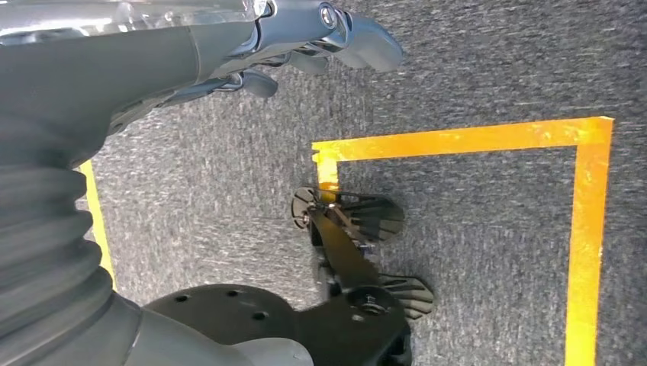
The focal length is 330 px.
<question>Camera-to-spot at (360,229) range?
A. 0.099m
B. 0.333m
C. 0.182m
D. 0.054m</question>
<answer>B</answer>
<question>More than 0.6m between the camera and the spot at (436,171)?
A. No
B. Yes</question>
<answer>A</answer>
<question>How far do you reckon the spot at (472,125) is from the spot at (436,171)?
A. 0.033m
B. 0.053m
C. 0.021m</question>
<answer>B</answer>
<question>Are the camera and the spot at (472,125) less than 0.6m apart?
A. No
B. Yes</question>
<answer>B</answer>
